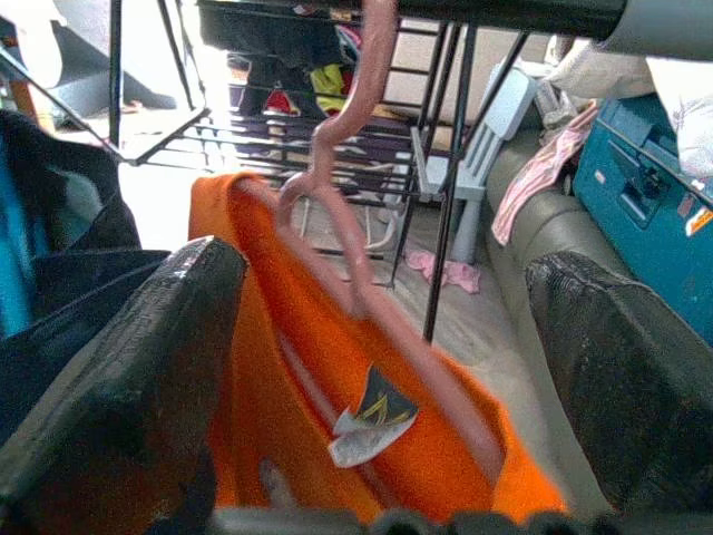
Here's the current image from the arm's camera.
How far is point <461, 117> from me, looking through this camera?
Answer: 64.8 centimeters
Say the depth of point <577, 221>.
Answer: 94.2 centimeters
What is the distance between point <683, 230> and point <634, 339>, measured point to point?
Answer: 73.7 centimeters
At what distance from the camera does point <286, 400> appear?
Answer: 17.6 centimeters
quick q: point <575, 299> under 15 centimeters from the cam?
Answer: yes
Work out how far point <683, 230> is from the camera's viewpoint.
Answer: 65.9 centimeters
